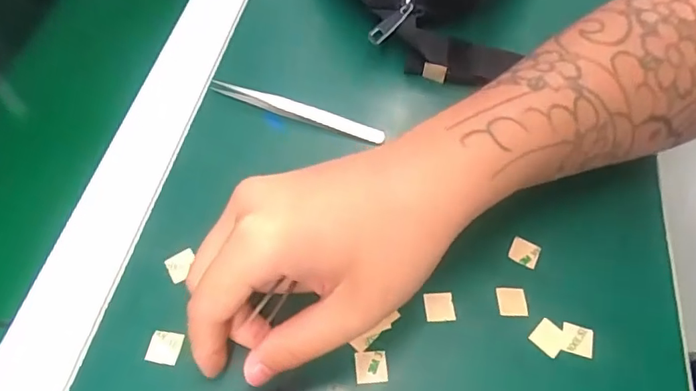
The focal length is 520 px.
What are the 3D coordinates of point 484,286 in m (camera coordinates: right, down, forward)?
(0.074, 0.050, 0.282)

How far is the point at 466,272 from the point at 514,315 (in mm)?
33

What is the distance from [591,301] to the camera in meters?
0.280

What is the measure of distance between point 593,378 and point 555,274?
56 mm

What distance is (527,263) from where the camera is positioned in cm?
29.0

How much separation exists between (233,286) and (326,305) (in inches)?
1.51

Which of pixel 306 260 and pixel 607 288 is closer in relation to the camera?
pixel 306 260

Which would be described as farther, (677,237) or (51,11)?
(677,237)

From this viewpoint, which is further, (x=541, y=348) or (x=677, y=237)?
(x=677, y=237)

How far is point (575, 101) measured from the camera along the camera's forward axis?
0.255 meters

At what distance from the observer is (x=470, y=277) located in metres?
0.284

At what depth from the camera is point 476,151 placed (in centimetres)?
22.8

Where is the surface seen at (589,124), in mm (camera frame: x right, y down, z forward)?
(120, -35, 259)

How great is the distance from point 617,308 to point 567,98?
0.117m

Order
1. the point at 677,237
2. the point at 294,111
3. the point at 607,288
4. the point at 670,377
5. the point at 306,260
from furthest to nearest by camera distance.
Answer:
the point at 677,237, the point at 294,111, the point at 607,288, the point at 670,377, the point at 306,260

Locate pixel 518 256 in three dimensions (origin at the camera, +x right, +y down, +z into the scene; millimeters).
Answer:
(97, 35, 293)

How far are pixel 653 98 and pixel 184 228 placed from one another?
29.2cm

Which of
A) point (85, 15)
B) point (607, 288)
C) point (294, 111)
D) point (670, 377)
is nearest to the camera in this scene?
point (670, 377)

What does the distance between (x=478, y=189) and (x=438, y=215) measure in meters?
0.023

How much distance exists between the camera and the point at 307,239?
198mm

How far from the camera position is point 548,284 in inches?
11.19

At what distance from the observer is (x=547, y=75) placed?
26.0 cm

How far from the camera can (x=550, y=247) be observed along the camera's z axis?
295 millimetres
